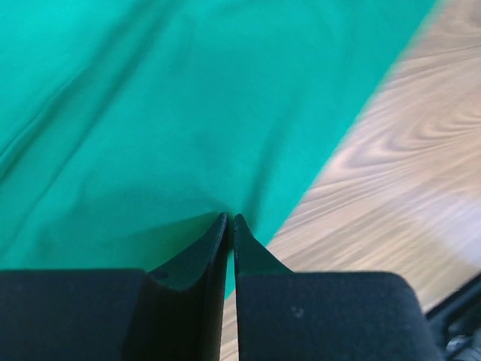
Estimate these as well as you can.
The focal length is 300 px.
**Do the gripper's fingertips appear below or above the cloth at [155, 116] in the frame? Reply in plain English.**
In the frame, the gripper's fingertips are below the cloth at [155, 116].

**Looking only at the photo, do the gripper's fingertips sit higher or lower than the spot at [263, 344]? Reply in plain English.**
The gripper's fingertips are higher in the photo.

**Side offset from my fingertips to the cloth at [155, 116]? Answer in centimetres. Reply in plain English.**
The lateral move that lines the hand up with the cloth at [155, 116] is 3.3 cm left.

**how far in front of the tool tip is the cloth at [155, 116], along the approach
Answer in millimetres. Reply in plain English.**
The fingertips would draw even with the cloth at [155, 116] after a forward move of 28 mm.

